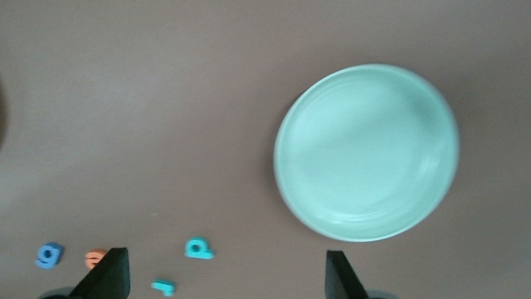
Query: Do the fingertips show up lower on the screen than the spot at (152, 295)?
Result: no
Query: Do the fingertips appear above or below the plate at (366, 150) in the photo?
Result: below
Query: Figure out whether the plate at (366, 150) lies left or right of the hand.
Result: right
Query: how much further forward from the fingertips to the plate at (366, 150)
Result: 0.230 metres
